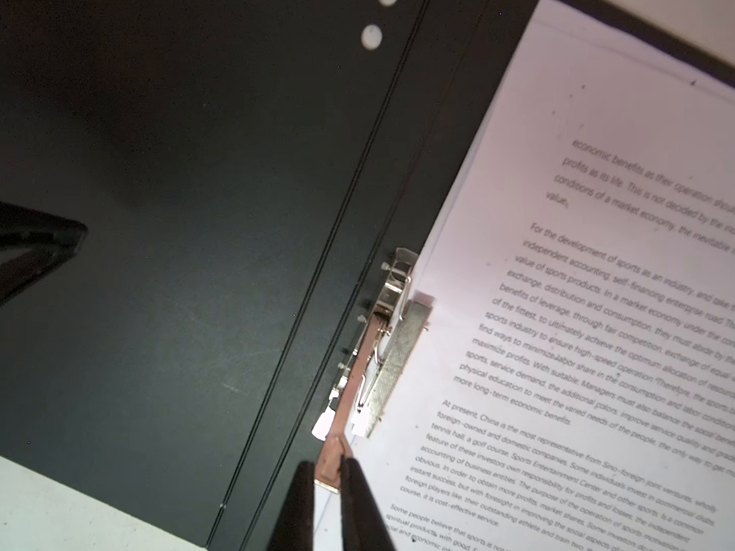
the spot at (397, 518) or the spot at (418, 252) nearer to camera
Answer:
spot at (418, 252)
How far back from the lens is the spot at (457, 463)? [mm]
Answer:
182
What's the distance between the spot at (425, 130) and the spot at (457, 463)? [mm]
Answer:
153
